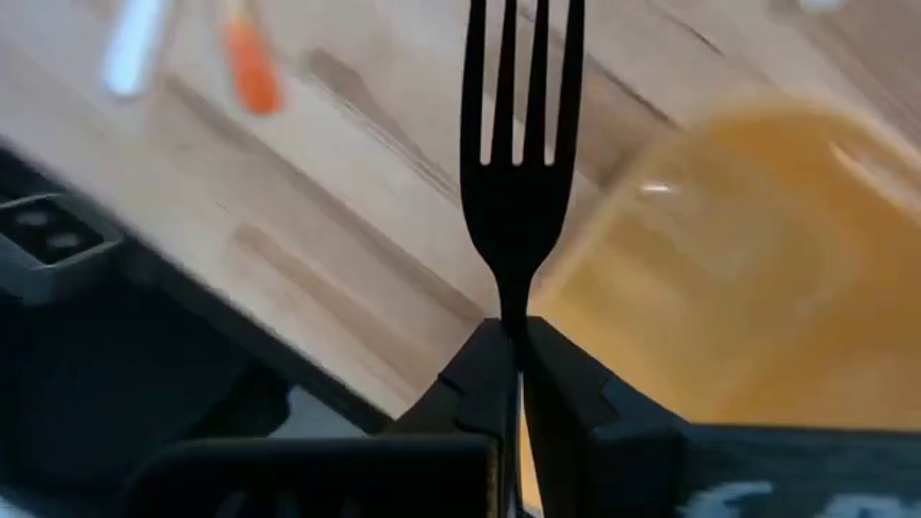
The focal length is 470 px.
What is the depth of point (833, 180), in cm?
21.3
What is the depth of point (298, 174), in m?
0.242
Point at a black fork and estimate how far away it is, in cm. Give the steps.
Pixel: (515, 194)
Edges: (461, 178), (570, 185)
Apparent size = √((570 − 461)² + (185 − 178)²) = 109 px
True size ≈ 2.4 cm
Depth = focal length × true size / apparent size = 470 × 2.4 / 109 = 10.3 cm
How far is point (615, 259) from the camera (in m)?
0.237
